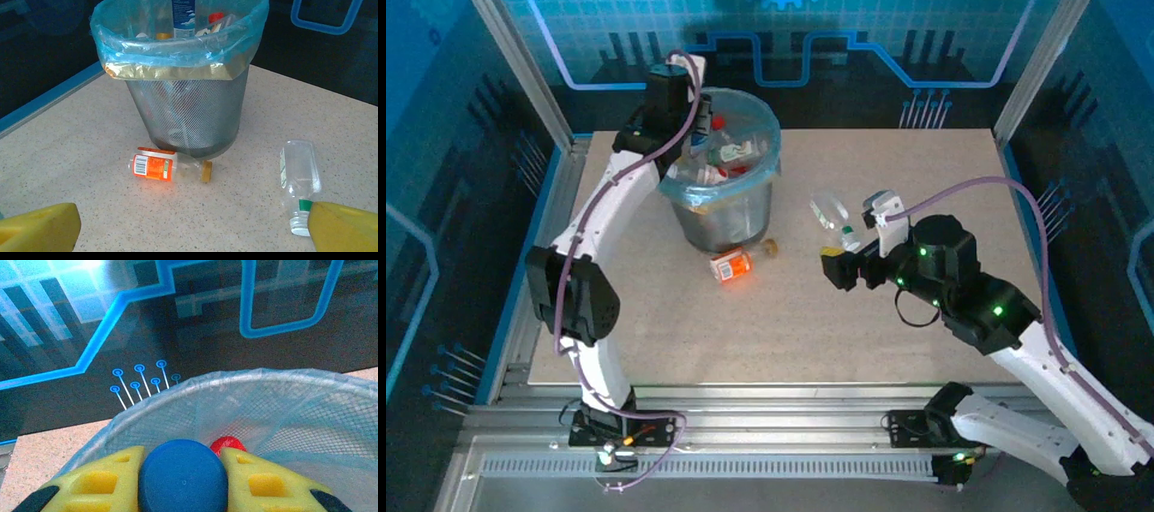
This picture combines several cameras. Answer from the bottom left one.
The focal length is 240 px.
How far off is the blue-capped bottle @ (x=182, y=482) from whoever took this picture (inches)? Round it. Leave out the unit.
3
